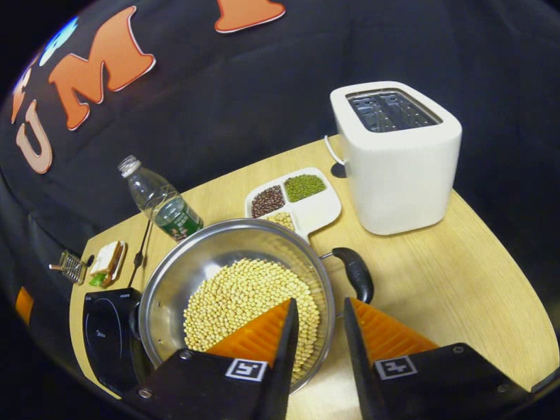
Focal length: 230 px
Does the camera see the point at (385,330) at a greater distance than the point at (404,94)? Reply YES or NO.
NO

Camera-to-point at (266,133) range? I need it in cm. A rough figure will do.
60 centimeters

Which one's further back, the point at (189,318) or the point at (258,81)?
the point at (258,81)

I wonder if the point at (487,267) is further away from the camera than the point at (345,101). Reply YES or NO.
NO

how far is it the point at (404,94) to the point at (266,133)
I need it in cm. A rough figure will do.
41 centimeters

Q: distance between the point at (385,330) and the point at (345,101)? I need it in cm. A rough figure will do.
30 centimeters

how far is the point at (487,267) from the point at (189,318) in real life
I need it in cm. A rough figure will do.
41 centimeters

